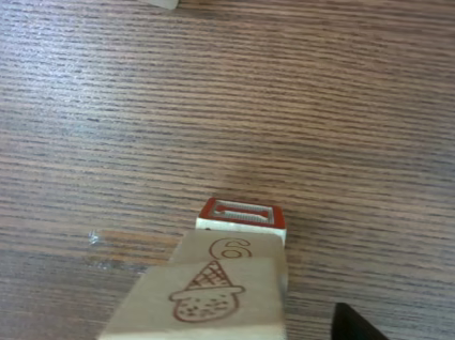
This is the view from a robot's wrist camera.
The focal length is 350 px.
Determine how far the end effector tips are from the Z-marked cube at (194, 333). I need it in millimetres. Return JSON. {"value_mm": 39}
